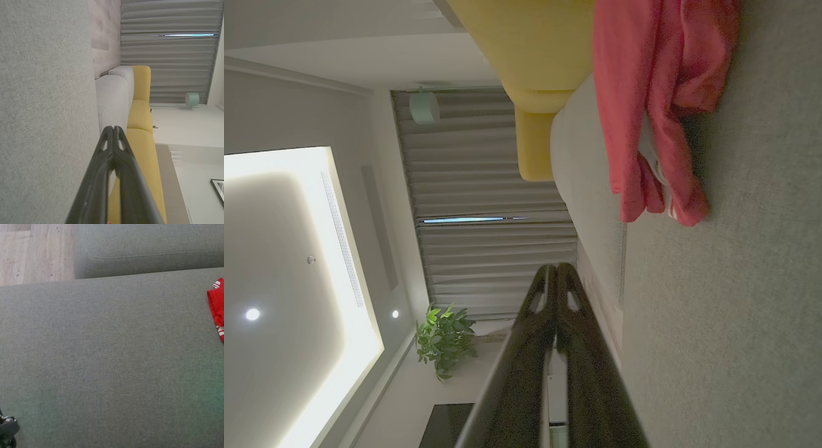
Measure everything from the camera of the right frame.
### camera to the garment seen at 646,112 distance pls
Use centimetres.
19

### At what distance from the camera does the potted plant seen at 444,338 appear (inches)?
131

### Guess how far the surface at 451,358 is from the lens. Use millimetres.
3378

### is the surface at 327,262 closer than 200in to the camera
yes

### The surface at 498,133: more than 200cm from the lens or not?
yes

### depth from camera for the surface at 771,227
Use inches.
5

